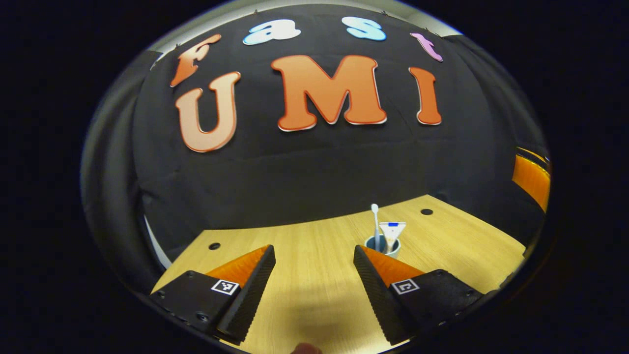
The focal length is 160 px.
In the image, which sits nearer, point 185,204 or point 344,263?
point 344,263

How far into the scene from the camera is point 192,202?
18.85 inches

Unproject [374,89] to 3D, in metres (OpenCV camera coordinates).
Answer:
(0.194, -0.327, 0.394)

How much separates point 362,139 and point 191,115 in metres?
0.591

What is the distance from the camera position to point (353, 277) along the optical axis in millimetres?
307

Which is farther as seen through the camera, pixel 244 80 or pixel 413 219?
pixel 413 219

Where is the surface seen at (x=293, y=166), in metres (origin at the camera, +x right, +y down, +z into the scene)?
(-0.062, -0.048, 0.469)

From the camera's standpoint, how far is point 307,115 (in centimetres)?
41.9

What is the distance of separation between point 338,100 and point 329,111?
0.050 meters

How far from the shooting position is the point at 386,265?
0.313 feet

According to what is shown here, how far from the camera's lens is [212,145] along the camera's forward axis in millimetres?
423

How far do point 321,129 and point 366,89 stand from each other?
0.689 ft

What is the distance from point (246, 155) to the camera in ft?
1.464

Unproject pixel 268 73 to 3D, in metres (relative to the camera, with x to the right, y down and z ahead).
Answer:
(-0.139, -0.373, 0.362)

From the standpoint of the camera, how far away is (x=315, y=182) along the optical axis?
19.41 inches

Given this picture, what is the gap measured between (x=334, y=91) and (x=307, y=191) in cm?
36.1

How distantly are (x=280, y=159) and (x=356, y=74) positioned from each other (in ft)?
1.265

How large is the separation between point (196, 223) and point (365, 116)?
79.4cm

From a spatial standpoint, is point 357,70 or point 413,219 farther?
point 413,219

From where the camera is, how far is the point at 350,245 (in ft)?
1.436

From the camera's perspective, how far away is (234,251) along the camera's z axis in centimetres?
43.9
